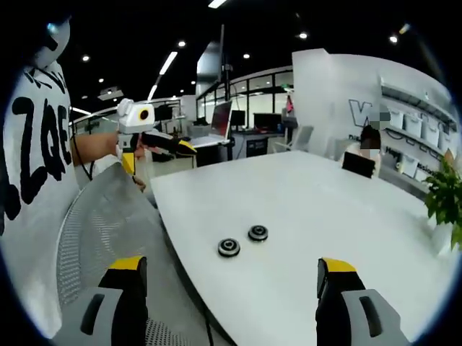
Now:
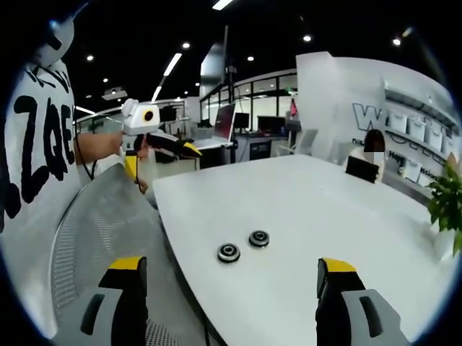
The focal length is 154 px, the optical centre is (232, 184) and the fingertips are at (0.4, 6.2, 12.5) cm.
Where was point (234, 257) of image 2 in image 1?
[235, 251]
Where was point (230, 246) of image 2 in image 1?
[230, 240]
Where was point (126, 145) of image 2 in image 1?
[123, 144]
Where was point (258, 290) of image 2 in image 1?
[258, 283]
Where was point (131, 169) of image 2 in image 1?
[129, 166]
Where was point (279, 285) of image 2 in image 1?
[279, 279]
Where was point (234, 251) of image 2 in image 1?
[234, 246]
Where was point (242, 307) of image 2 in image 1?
[244, 300]
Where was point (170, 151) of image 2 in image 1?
[166, 149]
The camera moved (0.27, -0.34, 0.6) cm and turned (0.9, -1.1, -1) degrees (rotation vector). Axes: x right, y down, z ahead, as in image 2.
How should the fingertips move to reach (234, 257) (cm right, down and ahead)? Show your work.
Same point in image 1: (235, 251)
Lens distortion: small
Without the rotation = (235, 251) rotated by (-0.9, 1.1, 1) degrees = (237, 254)
Disparity in x = 237 - 234 = 3 px, too small to triangulate
Depth by eye ≈ 25.9 cm
Right of the camera ≈ 0.5 cm
Down from the camera ≈ 13.4 cm
From the fingertips = (right, down, depth) - fingertips = (0.5, 13.4, 25.9) - (0.4, 6.2, 12.5) = (0.1, 7.2, 13.4) cm
Between the fingers? no
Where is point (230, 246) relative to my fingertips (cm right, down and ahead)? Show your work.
Same point in image 1: (230, 240)
Lens distortion: small
Without the rotation = (230, 240) rotated by (-0.9, 1.1, 1) degrees = (232, 243)
Disparity in y = 243 - 246 = -3 px, too small to triangulate
Depth by eye ≈ 28.2 cm
Right of the camera ≈ -0.4 cm
Down from the camera ≈ 12.1 cm
From the fingertips = (right, down, depth) - fingertips = (-0.4, 12.1, 28.2) - (0.4, 6.2, 12.5) = (-0.8, 5.9, 15.7) cm
Between the fingers? no
